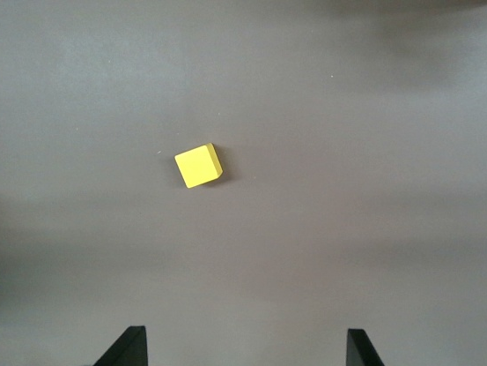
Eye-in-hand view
Query: Tell me how much farther the gripper must advance to line up with the block @ column 198, row 165. Answer in centimetres.
Result: About 33.4 centimeters.
Query: Left or right: where is the block @ column 198, row 165 relative to the jaws?
Result: Left.
Query: In the gripper's frame of reference, is the block @ column 198, row 165 up or down from the jaws' axis, and how much (centimetres)?
Result: Up by 8.9 centimeters.
